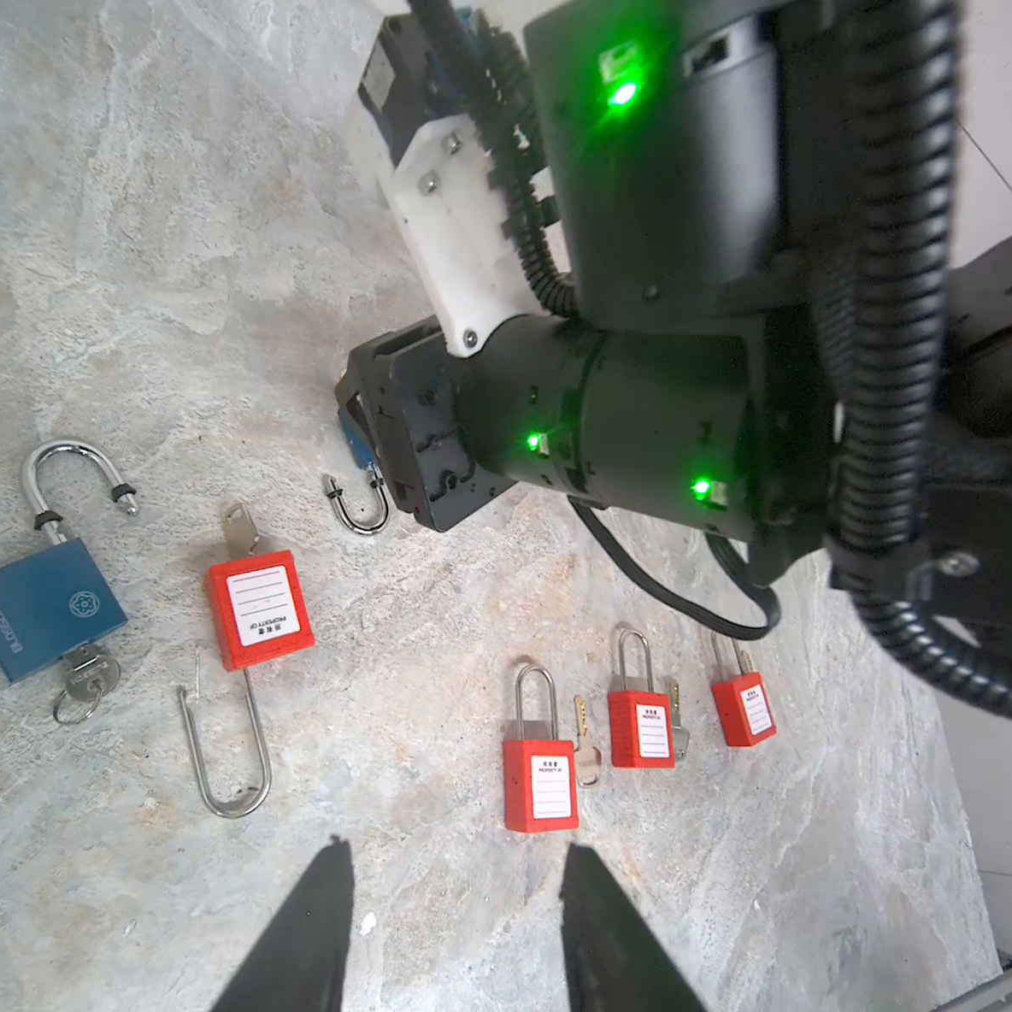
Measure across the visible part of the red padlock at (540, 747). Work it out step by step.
Real span ≈ 4.2 cm
Edges: (504, 749), (574, 747)
Apparent span = √((574 − 504)² + (749 − 747)²) = 70 px
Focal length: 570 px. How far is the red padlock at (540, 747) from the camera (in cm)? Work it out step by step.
Distance = focal length × real span ÷ apparent span = 570 × 4.2 ÷ 70 = 34.2 cm
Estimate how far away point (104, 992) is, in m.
0.218
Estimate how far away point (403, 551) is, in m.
0.336
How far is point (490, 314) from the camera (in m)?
0.204
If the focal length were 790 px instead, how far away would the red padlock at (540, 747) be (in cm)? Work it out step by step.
Distance = focal length × real span ÷ apparent span = 790 × 4.2 ÷ 70 = 47.4 cm
